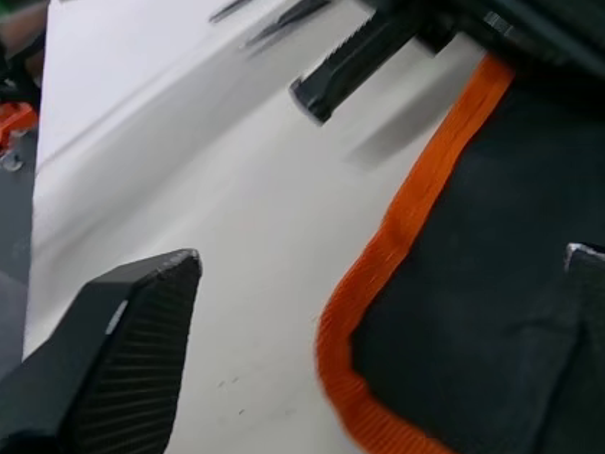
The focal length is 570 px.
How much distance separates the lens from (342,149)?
0.660 feet

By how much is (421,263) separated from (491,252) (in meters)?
0.019

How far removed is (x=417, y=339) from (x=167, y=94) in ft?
0.680

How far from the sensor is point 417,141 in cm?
18.4

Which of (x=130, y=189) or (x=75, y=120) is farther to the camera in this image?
(x=75, y=120)

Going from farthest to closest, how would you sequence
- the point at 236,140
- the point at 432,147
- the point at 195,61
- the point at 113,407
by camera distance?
the point at 195,61 → the point at 236,140 → the point at 432,147 → the point at 113,407

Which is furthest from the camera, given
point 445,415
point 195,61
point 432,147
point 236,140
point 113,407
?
point 195,61

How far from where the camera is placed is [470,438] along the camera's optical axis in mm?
121

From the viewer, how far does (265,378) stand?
15.9 cm

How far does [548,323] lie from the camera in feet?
0.409

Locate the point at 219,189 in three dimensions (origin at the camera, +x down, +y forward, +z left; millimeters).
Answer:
(-15, 225, 32)

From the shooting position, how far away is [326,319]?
15.6cm

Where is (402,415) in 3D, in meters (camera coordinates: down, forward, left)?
(0.045, 0.133, -0.024)

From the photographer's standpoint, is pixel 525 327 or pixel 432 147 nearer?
pixel 525 327

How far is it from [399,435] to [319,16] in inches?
7.86

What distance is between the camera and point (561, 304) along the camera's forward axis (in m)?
0.125

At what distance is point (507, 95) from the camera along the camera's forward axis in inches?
6.54

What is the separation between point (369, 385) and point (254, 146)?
120 mm

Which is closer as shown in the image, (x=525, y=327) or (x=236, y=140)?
(x=525, y=327)

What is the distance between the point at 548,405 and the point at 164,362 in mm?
80

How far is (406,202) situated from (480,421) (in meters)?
0.064

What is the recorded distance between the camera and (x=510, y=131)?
15.9 centimetres

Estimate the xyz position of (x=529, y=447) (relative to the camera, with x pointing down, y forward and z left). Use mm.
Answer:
(45, 113, -46)
